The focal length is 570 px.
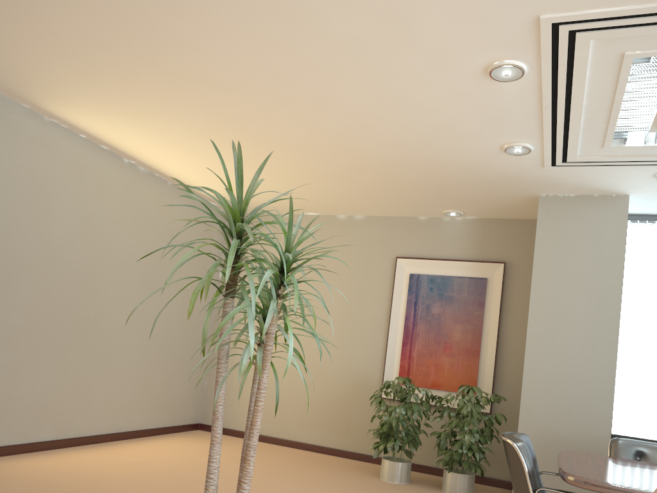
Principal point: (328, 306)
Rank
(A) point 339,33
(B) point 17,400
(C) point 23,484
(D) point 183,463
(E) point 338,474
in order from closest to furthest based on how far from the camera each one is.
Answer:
(A) point 339,33
(C) point 23,484
(B) point 17,400
(D) point 183,463
(E) point 338,474

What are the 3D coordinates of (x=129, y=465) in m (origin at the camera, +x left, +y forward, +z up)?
(1.82, 5.19, -1.46)

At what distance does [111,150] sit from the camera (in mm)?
5841

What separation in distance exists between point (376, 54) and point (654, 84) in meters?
1.70

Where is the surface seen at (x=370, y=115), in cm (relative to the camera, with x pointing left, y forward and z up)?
(-32, 424, 144)

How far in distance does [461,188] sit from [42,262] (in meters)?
4.07

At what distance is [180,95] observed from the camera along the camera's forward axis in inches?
170

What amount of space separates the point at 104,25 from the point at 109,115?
5.04ft

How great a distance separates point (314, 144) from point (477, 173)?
5.01ft

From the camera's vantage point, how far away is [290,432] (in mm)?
7241

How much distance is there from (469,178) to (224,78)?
2545 mm

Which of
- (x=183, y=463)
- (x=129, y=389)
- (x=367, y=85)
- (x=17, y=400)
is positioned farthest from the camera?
(x=129, y=389)

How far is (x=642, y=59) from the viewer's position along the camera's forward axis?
3168 millimetres

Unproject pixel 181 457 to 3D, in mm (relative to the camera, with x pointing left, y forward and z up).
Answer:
(1510, 5826, -1551)

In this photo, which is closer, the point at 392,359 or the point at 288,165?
the point at 288,165

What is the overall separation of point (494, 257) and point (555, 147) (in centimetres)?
227

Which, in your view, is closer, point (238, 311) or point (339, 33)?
point (238, 311)

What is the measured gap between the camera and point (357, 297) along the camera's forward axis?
7.14m

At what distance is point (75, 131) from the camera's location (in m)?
5.39

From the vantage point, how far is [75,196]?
216 inches

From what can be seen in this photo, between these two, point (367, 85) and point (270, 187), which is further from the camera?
point (270, 187)

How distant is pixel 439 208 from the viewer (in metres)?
6.49

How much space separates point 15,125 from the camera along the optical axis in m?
4.84
